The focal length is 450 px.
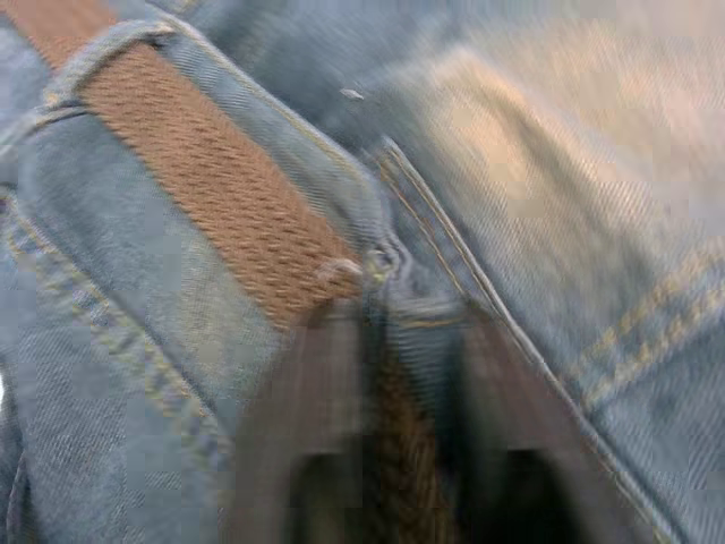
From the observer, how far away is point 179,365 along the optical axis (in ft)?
0.33

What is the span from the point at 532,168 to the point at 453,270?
0.03 m

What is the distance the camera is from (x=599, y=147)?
4.12 inches

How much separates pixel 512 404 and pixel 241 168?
8.2 centimetres

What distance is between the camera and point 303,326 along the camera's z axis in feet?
0.26

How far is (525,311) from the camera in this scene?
0.10m

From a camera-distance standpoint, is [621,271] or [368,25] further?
[368,25]

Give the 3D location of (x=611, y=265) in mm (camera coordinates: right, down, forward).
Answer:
(54, -1, 96)

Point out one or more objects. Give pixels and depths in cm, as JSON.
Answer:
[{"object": "brown strap", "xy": [215, 198], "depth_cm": 10.7}]

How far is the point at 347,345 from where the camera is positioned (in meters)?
0.07

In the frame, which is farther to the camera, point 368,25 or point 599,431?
point 368,25

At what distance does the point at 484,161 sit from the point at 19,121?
0.13 meters

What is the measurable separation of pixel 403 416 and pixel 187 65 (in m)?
0.11

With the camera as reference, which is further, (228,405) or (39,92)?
(39,92)

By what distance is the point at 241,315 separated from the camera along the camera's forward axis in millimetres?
98

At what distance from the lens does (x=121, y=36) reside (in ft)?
0.41

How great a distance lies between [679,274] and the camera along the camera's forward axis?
8.9 cm

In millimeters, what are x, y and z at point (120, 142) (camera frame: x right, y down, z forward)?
(-67, -35, 122)
